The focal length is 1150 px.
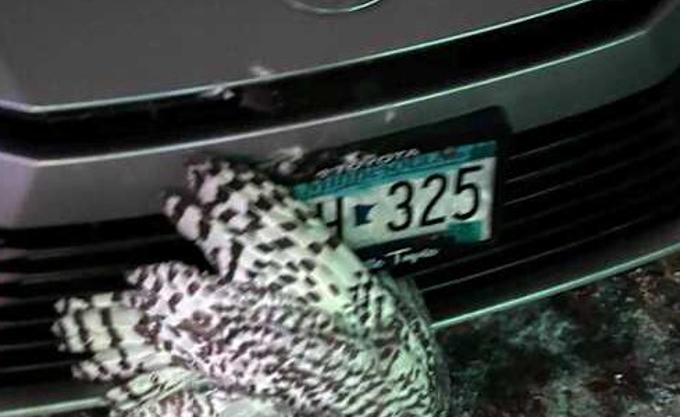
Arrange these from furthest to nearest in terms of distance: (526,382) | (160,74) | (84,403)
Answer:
(526,382)
(84,403)
(160,74)

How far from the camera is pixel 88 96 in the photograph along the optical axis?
0.83 m

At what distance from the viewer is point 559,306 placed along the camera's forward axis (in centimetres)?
134

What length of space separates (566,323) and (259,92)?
61 cm

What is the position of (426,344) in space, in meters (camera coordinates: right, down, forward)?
(0.08, 0.12, 1.04)

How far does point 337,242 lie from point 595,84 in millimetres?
242

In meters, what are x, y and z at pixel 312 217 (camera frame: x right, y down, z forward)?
(-0.02, 0.01, 0.90)

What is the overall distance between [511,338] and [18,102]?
0.70m

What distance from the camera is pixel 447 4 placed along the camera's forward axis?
871 mm

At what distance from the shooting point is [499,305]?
1.12m

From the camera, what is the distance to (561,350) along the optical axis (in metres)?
1.31

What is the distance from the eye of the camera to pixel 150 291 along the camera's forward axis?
93 centimetres

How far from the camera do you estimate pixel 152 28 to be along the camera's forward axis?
0.85 m

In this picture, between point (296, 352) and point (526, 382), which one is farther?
point (526, 382)

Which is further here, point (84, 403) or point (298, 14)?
point (84, 403)

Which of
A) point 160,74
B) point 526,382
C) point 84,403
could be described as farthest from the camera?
point 526,382

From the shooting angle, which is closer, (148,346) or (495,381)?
(148,346)

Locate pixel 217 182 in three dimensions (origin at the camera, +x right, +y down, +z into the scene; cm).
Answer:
(-9, -2, 86)

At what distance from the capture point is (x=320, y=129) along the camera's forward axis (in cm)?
87

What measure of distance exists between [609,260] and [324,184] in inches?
14.4

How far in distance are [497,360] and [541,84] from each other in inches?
18.9

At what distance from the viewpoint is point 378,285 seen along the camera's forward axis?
0.96 metres

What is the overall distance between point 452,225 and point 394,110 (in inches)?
6.0
